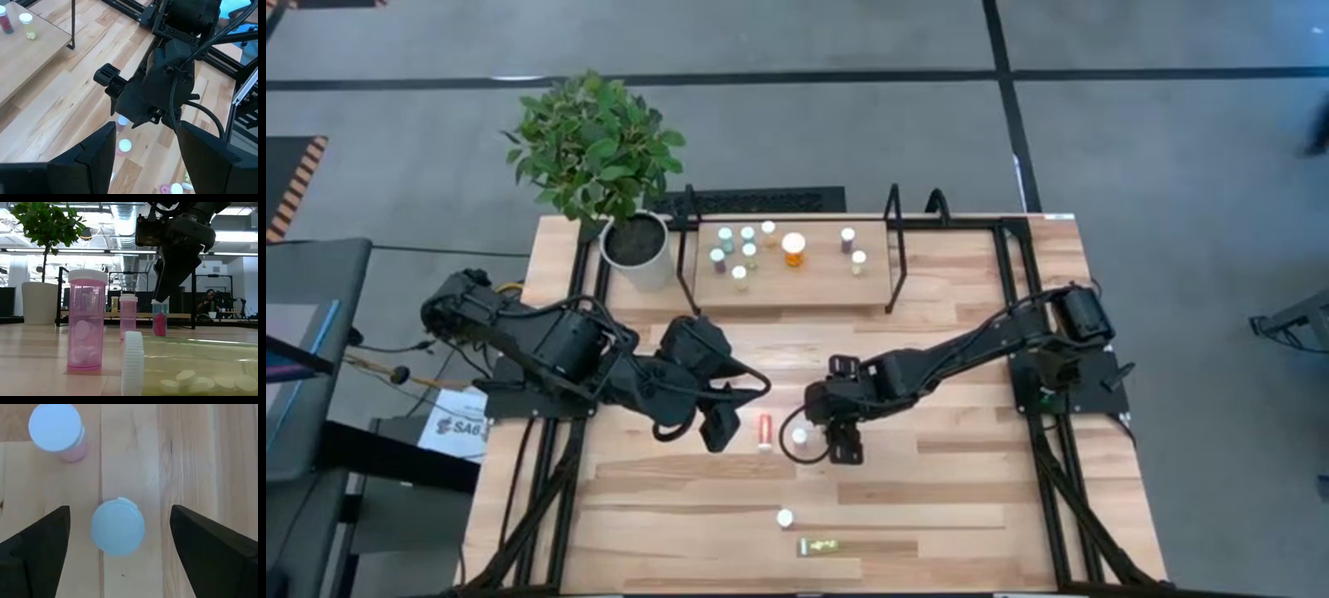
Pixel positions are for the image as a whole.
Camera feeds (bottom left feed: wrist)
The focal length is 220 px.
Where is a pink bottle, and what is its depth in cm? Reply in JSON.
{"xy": [58, 429], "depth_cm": 10.7}
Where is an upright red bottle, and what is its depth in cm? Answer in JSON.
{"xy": [117, 526], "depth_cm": 10.3}
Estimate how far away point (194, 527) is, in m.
0.084
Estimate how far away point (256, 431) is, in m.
0.167
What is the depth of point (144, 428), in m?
0.168
